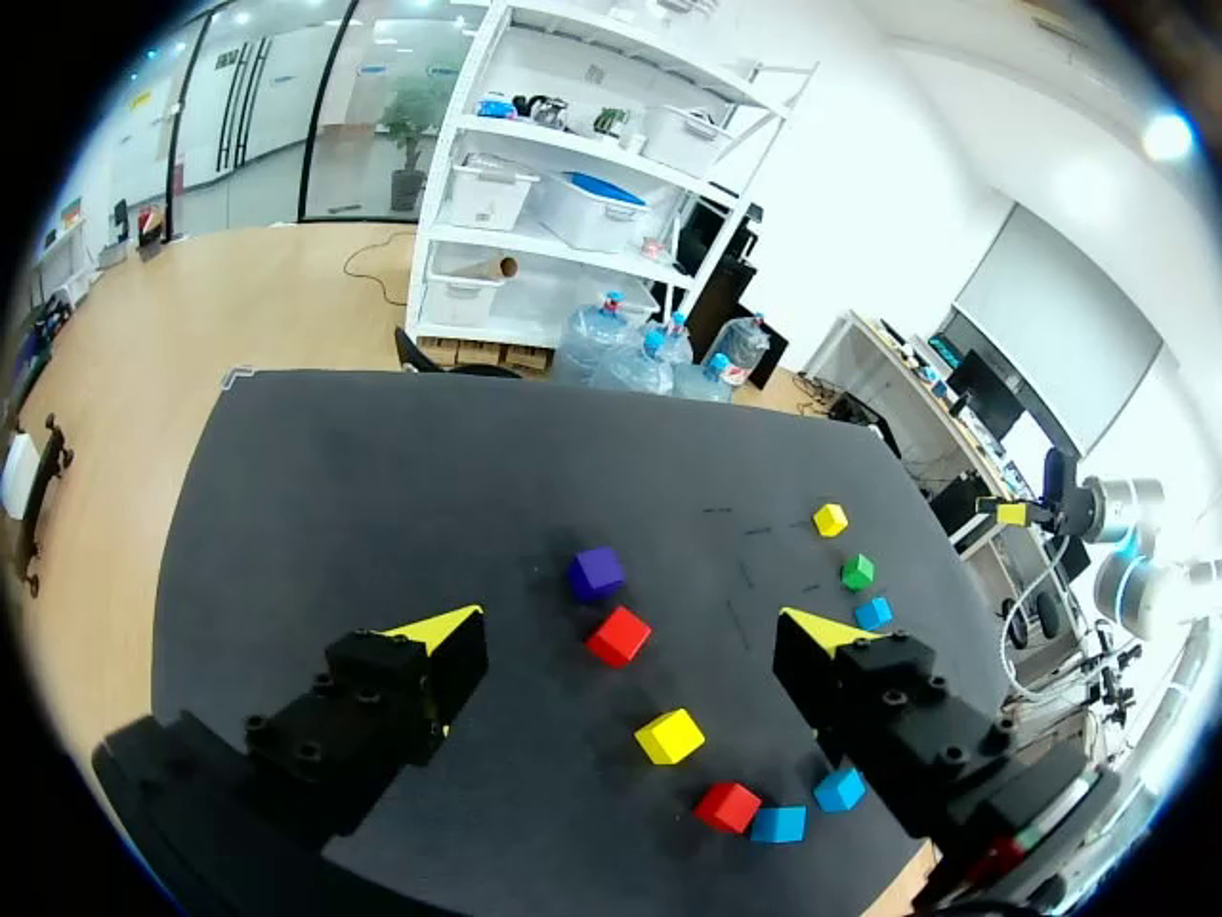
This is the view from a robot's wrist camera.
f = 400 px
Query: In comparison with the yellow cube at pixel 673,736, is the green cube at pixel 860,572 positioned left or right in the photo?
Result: right
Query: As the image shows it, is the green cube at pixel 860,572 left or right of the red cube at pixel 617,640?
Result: right
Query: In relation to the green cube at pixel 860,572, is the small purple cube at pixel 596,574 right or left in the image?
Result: left
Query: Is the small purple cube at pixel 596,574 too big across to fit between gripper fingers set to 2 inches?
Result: no
